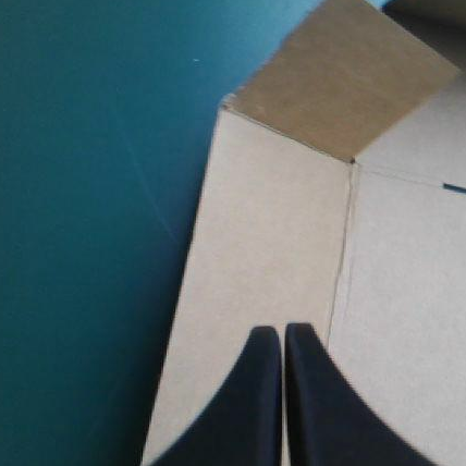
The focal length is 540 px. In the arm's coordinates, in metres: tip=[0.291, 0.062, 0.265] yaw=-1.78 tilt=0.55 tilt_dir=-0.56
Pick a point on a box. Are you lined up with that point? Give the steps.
Box: pixel (456, 315)
Where the gripper would land: (216, 334)
Offset right in the image ≈ 0.147 m
Offset up in the image ≈ 0.006 m
Image right, in the arm's axes = (cos(yaw), sin(yaw)) = (cos(-1.78), sin(-1.78)) = (-0.208, -0.978)
Image up, in the arm's axes = (-sin(yaw), cos(yaw)) = (0.978, -0.208)
Move = offset right × image right + offset up × image up = 0.147 × (-0.208, -0.978) + 0.006 × (0.978, -0.208) = (-0.025, -0.145) m
Target = tip + move = (0.291, 0.062) + (-0.025, -0.145) = (0.266, -0.083) m
Distance to move = √((-0.025)² + (-0.145)²) = 0.147 m
Lined up (within 0.02 m)? 0.147 ≥ 0.02, so no
